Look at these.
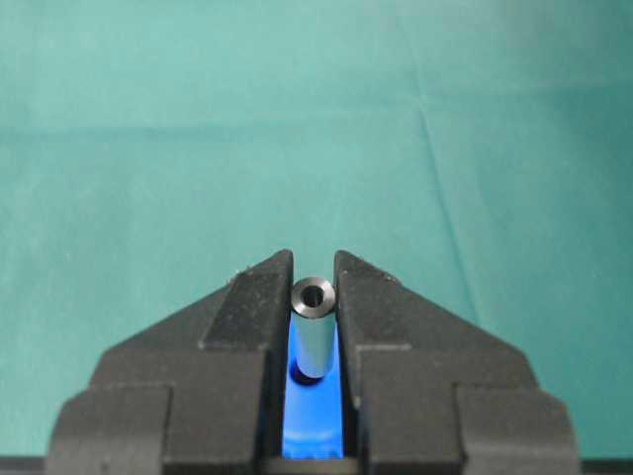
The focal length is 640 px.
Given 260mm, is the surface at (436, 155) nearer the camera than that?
No.

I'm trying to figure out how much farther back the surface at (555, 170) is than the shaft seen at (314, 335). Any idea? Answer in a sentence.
Subtracting the depth of the shaft seen at (314, 335) from that of the surface at (555, 170) gives 188mm.

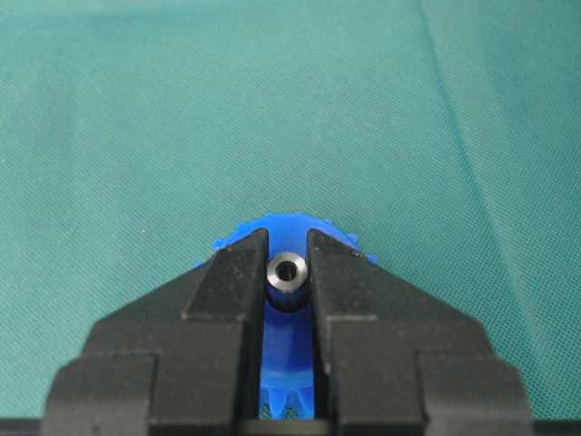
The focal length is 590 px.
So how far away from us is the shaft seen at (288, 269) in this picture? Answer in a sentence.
The shaft seen at (288, 269) has a depth from the camera of 148mm.

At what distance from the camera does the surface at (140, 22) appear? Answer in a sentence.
The distance from the camera to the surface at (140, 22) is 274mm.

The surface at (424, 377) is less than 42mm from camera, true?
No.

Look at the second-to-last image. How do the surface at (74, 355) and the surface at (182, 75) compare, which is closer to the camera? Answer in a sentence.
Depth-wise, of the surface at (74, 355) and the surface at (182, 75), the nearer is the surface at (74, 355).

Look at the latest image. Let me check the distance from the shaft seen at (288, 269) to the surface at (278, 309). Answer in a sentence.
The segment joining the shaft seen at (288, 269) and the surface at (278, 309) has a length of 18mm.

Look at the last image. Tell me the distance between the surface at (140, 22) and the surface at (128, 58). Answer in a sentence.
A straight line from the surface at (140, 22) to the surface at (128, 58) would be 22mm long.

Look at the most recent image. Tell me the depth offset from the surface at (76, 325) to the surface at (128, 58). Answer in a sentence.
How much farther the surface at (128, 58) is than the surface at (76, 325) from the camera: 55mm.

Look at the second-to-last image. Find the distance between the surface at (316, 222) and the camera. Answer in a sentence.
The camera is separated from the surface at (316, 222) by 322mm.

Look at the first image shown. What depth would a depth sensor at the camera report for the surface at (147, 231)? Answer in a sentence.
The scene depth at the surface at (147, 231) is 316mm.

